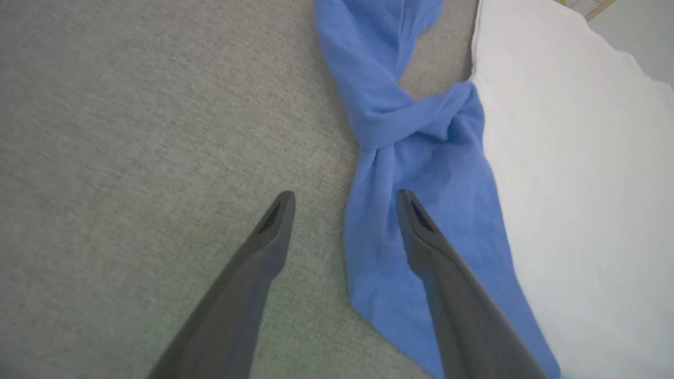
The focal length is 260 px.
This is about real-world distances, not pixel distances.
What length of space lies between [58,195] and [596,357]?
0.32 m

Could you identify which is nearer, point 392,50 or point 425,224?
point 425,224

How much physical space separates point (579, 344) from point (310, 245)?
184mm

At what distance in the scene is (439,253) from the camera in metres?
0.08

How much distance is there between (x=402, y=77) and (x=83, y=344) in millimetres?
211

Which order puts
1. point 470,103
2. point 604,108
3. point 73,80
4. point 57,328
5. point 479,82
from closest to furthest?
point 57,328, point 73,80, point 470,103, point 479,82, point 604,108

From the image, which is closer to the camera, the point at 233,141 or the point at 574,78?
the point at 233,141

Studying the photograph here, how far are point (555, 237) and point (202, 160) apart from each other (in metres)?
0.22

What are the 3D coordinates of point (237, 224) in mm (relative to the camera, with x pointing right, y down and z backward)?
(-47, 21, -124)

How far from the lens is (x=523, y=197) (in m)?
0.17

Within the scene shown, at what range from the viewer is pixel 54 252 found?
10.3 cm

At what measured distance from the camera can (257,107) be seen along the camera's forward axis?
0.14 metres

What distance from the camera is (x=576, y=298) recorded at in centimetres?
16.3

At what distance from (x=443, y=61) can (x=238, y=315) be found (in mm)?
200

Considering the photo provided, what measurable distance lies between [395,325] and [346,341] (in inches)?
1.00

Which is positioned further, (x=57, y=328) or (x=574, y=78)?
(x=574, y=78)

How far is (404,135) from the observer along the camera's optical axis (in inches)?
5.65

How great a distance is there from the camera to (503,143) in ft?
0.58

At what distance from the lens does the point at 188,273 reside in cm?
11.4

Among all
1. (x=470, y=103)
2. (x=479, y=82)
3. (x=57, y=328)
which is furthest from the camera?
(x=479, y=82)

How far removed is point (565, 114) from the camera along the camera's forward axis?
0.21 meters

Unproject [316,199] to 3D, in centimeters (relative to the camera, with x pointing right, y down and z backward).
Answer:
(-1.1, 1.0, -13.8)

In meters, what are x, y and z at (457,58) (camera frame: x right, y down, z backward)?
(0.091, -0.092, -0.192)
